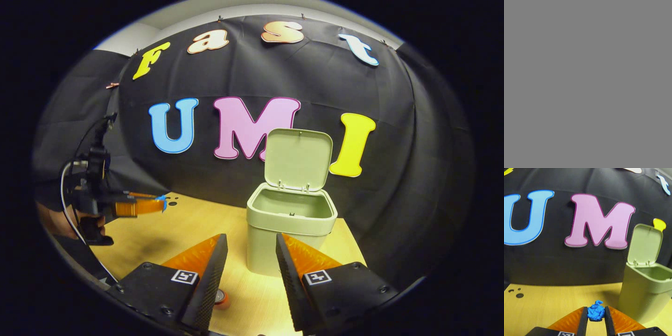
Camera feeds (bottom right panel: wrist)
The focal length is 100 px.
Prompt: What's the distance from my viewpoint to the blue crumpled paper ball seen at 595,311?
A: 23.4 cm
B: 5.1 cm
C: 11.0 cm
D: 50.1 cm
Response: C

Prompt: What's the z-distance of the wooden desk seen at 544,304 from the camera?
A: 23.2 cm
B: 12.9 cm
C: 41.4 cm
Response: C

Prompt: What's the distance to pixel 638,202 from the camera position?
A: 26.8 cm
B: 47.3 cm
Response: B

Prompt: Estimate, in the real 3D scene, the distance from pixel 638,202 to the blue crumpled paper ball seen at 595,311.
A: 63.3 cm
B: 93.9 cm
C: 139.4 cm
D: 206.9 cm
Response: A

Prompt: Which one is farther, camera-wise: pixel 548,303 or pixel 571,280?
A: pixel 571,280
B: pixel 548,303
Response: A

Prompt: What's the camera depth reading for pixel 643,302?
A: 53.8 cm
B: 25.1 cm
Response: B

